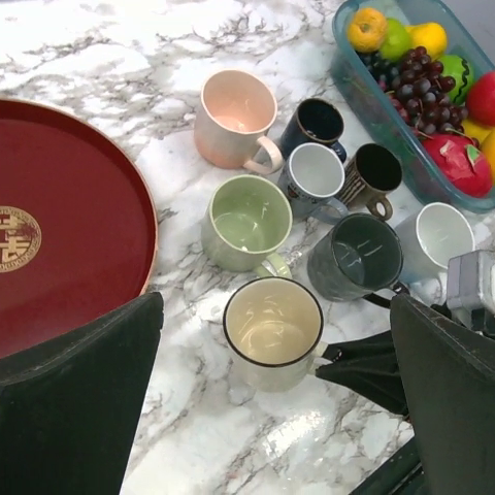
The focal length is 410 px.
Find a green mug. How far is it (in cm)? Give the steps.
Location: (246, 222)
Opposite edges: (246, 270), (247, 176)
Apparent span = sqrt((247 - 246)^2 + (270 - 176)^2) = 94 px
Physical span ≈ 10.4 cm
Distance from the camera = focal length * physical span / apparent span = 410 * 10.4 / 94 = 45.4 cm
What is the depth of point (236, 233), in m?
0.497
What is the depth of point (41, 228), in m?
0.420
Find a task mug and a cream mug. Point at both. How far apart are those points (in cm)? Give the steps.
Task mug: pixel (235, 116), depth ≈ 50.6 cm
Cream mug: pixel (272, 315), depth ≈ 39.3 cm
Gap across the image ≈ 23.8 cm
Depth gap = 50.6 - 39.3 = 11.3 cm
Distance = sqrt(gap across the image^2 + depth gap^2) = sqrt(23.8^2 + 11.3^2) = 26.3 cm
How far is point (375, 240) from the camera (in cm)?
48.9
